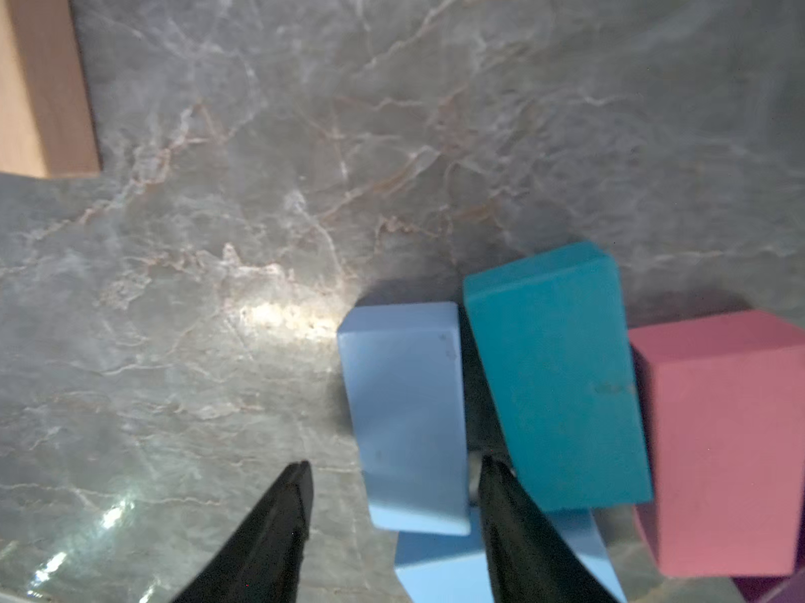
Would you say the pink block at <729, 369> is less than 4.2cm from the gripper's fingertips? no
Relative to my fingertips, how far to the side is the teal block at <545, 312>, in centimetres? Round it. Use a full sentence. Relative to the jaws, the side-to-side position of the teal block at <545, 312> is 3cm right.
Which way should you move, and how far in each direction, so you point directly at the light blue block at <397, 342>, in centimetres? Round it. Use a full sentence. Lining the jaws up with the light blue block at <397, 342> requires a translation of 0cm right and 4cm up.
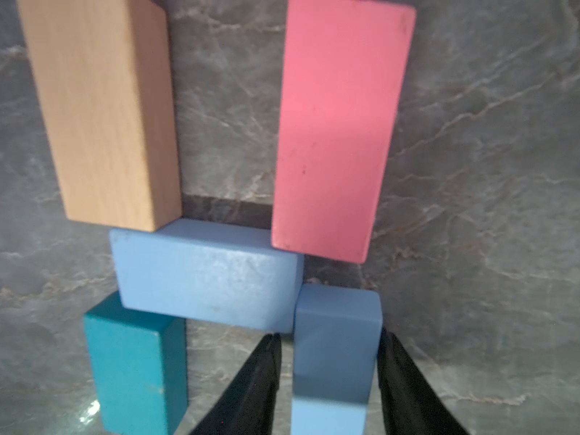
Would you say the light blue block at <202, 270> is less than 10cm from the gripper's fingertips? yes
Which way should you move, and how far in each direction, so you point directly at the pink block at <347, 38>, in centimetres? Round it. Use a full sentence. Lining the jaws up with the pink block at <347, 38> requires a translation of 0cm right and 10cm up.
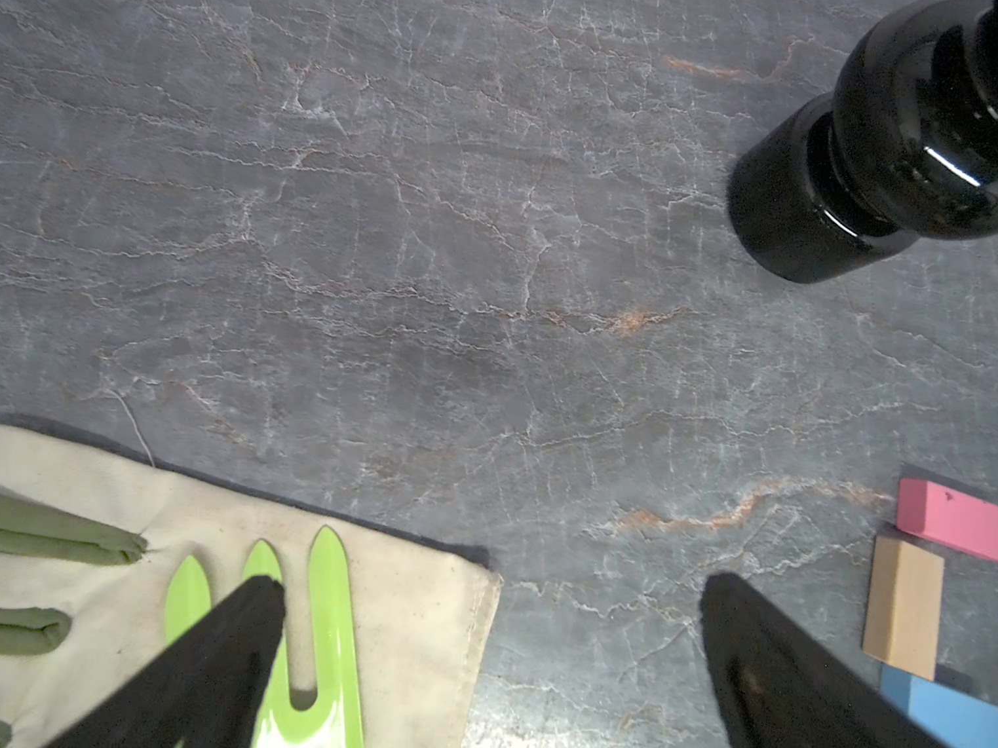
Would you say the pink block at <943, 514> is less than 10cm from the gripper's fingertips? no
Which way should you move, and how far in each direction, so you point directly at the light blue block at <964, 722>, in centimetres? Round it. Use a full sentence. Lining the jaws up with the light blue block at <964, 722> requires a translation of 24cm right and 17cm down.
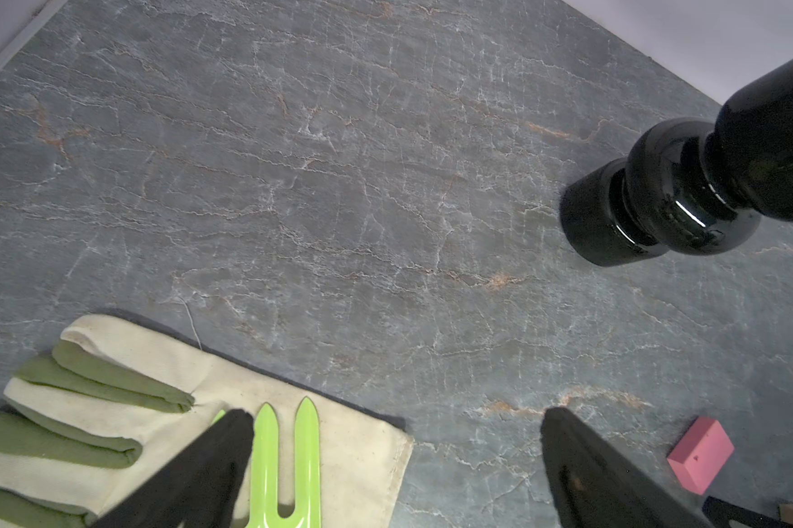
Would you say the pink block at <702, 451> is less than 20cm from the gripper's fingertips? no
